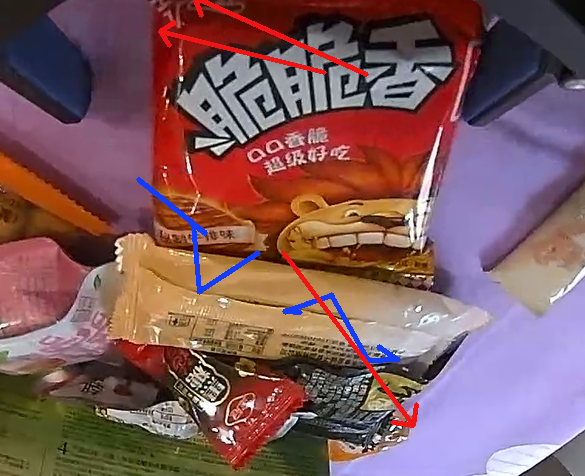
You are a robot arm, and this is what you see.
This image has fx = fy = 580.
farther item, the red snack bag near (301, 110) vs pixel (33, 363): pixel (33, 363)
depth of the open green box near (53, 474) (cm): 20.9
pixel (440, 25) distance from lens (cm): 11.5
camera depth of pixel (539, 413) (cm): 28.6
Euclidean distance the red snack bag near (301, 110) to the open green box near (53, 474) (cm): 18.2
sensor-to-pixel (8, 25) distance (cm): 7.0
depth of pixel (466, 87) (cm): 12.5
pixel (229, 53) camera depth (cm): 11.5
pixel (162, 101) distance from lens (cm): 12.5
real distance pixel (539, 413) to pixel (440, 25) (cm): 24.5
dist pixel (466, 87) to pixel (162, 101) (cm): 6.9
